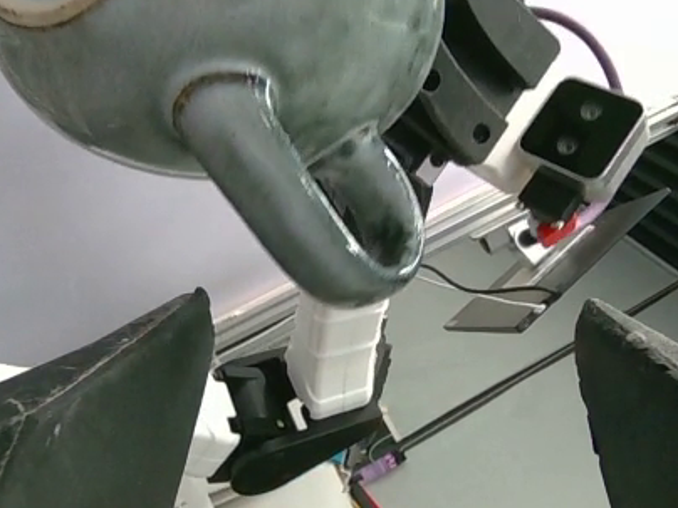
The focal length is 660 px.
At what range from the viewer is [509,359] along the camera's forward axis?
3.145 m

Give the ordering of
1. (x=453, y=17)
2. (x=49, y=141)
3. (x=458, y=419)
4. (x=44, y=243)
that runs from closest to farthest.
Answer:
1. (x=453, y=17)
2. (x=49, y=141)
3. (x=44, y=243)
4. (x=458, y=419)

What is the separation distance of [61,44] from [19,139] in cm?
55.7

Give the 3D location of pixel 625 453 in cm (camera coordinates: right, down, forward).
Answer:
(5.0, 3.5, 11.1)

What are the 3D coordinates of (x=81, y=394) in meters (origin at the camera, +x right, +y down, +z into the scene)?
(-0.035, 0.019, 0.094)

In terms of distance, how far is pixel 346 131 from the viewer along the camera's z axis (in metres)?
0.137

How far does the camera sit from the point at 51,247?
0.672 meters

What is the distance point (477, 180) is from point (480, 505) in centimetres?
220.1

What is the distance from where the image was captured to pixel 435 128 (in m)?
0.238

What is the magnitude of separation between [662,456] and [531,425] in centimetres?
296.7

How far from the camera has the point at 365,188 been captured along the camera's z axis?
145 millimetres

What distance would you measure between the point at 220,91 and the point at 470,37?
0.479ft

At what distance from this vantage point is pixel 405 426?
3.025 meters

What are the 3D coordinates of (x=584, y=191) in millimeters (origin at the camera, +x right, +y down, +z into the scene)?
(102, -26, 263)

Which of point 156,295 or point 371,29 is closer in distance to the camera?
point 371,29

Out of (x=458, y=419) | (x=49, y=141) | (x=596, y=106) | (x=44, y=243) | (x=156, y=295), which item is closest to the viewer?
(x=596, y=106)

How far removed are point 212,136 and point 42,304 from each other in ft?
2.160

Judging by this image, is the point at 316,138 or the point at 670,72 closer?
the point at 316,138

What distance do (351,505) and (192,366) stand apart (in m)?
2.622

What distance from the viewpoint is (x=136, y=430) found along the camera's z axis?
0.113m

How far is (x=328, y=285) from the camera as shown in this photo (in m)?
0.121

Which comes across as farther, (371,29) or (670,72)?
(670,72)

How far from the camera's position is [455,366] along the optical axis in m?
3.206
